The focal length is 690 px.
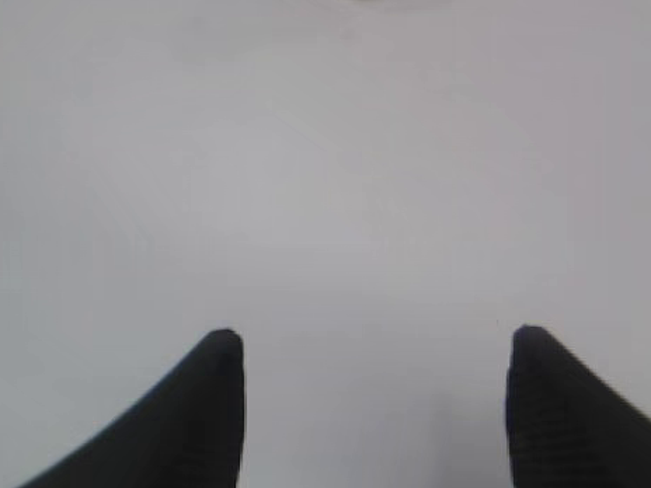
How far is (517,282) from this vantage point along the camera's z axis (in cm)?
35.2

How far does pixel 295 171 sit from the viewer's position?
36.4cm

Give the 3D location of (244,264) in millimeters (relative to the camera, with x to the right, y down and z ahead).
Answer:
(-42, 10, 364)

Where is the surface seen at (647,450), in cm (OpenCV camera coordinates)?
(3.7, 2.4, 8.0)

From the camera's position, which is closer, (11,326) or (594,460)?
(594,460)

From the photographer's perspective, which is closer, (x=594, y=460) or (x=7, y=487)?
(x=594, y=460)

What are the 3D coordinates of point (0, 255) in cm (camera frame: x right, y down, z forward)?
(-17.0, 0.6, 37.6)

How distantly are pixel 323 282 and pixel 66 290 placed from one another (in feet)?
0.439

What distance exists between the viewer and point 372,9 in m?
0.365

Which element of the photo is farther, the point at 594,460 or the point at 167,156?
the point at 167,156

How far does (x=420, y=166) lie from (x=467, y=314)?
0.081 metres

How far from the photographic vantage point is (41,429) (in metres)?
0.369

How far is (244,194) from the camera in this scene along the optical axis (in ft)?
1.201

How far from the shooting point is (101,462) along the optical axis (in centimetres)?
8.2

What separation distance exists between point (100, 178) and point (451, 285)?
0.193m

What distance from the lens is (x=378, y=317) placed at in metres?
0.357

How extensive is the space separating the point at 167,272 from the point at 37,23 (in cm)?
15.5

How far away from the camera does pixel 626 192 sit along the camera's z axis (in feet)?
1.146

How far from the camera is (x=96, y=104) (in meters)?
0.375

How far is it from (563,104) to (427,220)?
3.72 inches

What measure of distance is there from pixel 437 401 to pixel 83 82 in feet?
0.825
